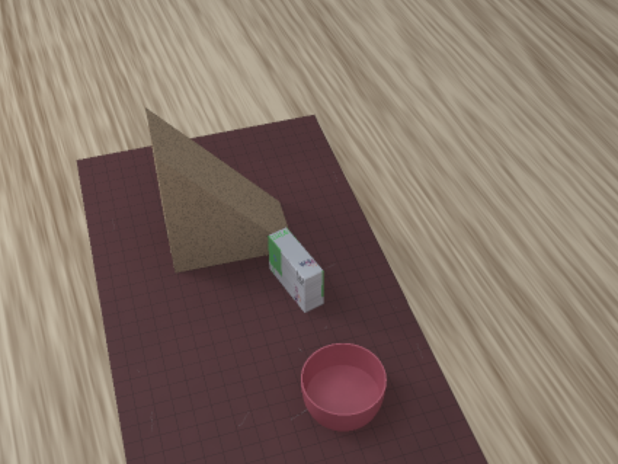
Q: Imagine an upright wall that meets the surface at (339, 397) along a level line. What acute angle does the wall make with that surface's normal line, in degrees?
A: approximately 0°
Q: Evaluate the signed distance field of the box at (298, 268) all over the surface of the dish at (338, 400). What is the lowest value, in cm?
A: approximately 6.0 cm
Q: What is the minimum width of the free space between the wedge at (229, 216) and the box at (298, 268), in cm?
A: approximately 1.3 cm
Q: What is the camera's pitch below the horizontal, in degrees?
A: approximately 46°
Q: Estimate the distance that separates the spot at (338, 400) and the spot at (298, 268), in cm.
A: approximately 11.9 cm
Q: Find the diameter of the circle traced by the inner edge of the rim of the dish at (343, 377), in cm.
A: approximately 6.6 cm
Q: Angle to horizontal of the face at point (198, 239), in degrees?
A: approximately 90°
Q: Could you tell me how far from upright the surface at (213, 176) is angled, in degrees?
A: approximately 39°
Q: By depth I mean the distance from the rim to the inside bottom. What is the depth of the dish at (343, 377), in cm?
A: approximately 2.6 cm
